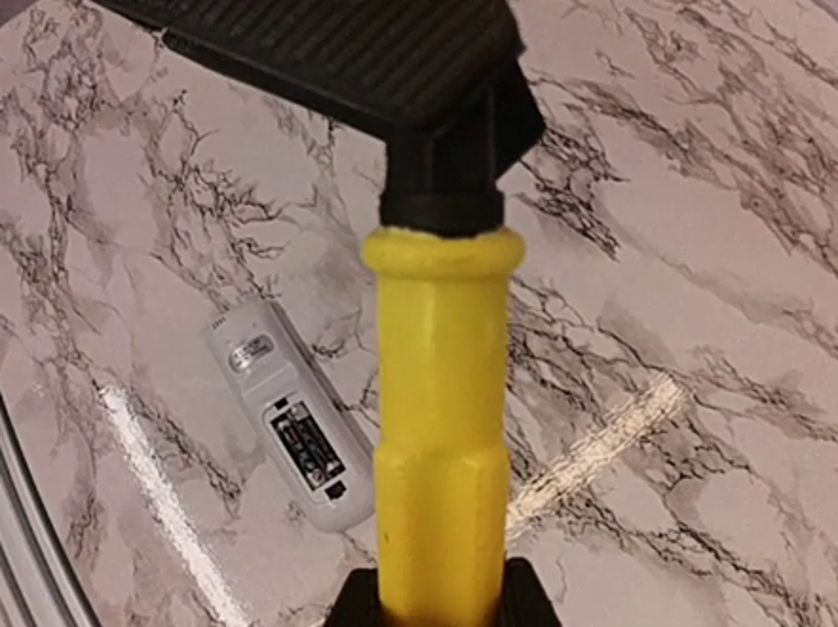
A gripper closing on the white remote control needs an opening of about 4.3 centimeters.
